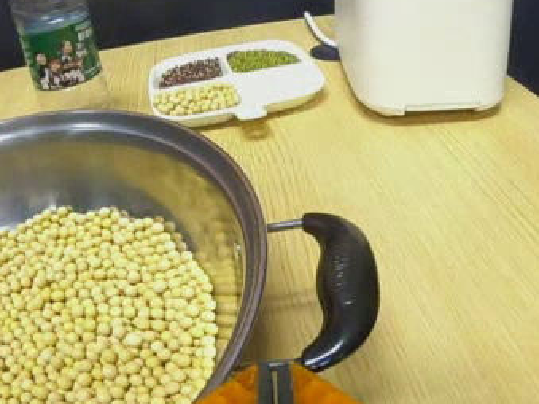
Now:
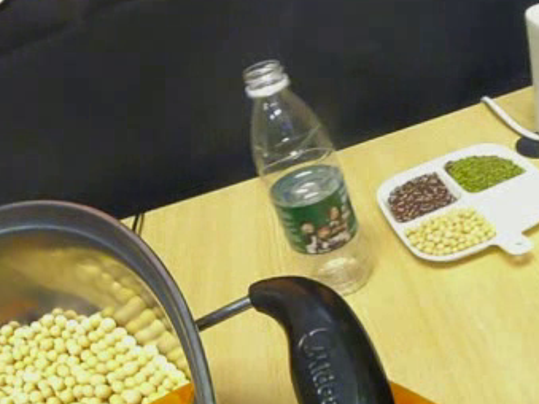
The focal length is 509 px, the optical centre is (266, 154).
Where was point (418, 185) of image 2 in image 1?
[196, 66]
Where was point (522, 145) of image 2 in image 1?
[317, 49]
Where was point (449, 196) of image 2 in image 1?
[216, 74]
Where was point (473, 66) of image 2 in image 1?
out of view
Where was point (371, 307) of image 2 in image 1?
hidden
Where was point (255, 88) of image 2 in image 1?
out of view
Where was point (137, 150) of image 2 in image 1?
out of view
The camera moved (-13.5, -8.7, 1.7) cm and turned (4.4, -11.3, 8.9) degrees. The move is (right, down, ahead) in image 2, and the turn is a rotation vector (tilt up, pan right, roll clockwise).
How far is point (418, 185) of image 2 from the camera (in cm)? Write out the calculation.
In image 1: (196, 66)
Lens distortion: too large to triangulate
Estimated depth ≈ 47.7 cm
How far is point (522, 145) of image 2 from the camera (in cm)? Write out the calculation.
In image 1: (317, 49)
Lens distortion: too large to triangulate
Estimated depth ≈ 49.4 cm
